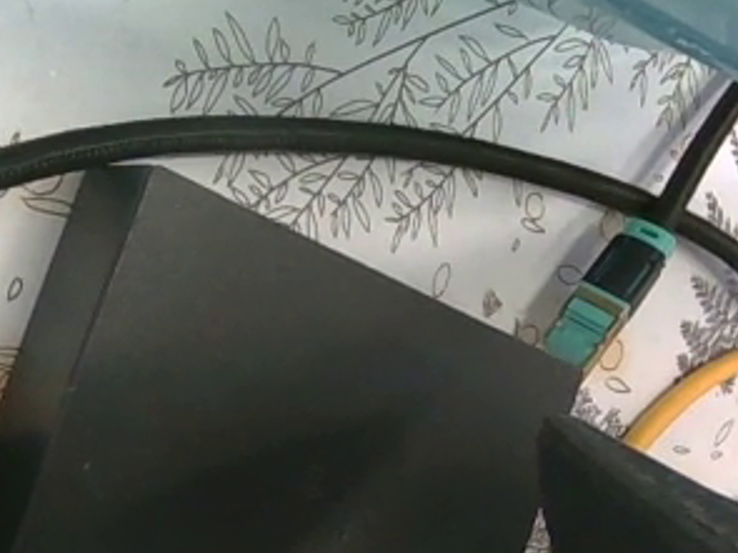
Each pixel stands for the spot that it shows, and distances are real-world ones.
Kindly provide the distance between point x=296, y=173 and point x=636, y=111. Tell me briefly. ~9.6 centimeters
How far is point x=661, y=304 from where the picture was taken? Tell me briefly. 24.9 centimeters or so.
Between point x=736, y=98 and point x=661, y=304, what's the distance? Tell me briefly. About 5.4 centimeters apart.
